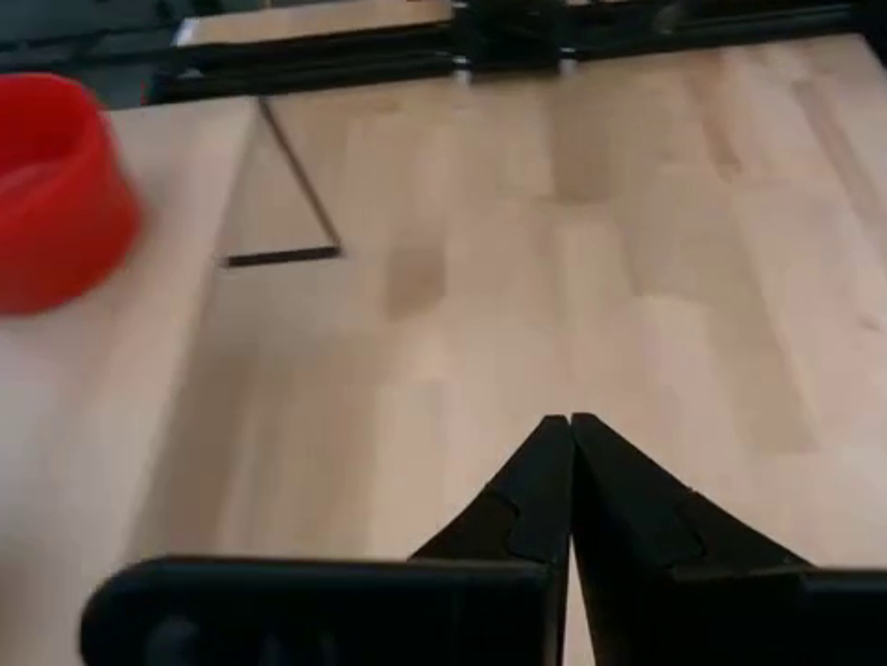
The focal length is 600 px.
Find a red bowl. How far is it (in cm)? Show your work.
Position in the image: (6, 185)
Edges: (22, 74), (22, 313)
Apparent size = 313 - 74 = 239 px
True size ≈ 11.9 cm
Depth = focal length × true size / apparent size = 600 × 11.9 / 239 = 29.9 cm
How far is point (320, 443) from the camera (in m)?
0.40
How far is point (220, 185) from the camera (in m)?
0.32
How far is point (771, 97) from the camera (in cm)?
57.0
